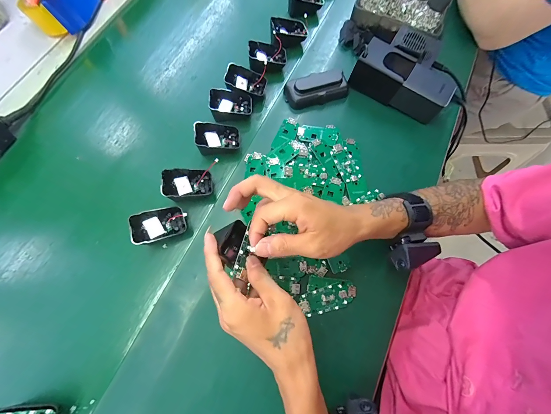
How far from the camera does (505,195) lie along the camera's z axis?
28.9 cm

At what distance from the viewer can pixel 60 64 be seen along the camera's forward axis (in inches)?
19.02

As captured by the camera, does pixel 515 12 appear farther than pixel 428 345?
Yes

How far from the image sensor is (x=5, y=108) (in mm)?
479

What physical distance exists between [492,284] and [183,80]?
0.592 metres

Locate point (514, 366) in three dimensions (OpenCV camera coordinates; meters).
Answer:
(0.260, 0.174, 0.271)

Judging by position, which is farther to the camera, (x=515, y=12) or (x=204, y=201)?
(x=515, y=12)

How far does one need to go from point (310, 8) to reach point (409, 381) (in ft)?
2.200

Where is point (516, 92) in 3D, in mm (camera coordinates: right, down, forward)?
(547, -260, 564)

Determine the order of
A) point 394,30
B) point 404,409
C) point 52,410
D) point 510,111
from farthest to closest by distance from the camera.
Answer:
point 510,111 > point 394,30 > point 404,409 > point 52,410

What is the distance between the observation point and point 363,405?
0.242 m

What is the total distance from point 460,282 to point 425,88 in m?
0.317

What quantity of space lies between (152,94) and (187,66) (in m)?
0.086

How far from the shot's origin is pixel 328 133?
0.406 m

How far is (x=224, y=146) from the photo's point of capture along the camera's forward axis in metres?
0.397

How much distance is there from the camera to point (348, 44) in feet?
1.539

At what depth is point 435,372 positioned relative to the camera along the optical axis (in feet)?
1.119

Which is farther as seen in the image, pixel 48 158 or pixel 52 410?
pixel 48 158

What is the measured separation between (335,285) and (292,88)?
31.8cm

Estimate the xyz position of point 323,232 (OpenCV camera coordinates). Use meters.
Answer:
(0.048, 0.026, 0.249)

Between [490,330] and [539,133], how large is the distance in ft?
2.320

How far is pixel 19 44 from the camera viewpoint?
0.489 meters

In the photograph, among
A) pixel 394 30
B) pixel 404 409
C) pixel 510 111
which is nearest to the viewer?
pixel 404 409
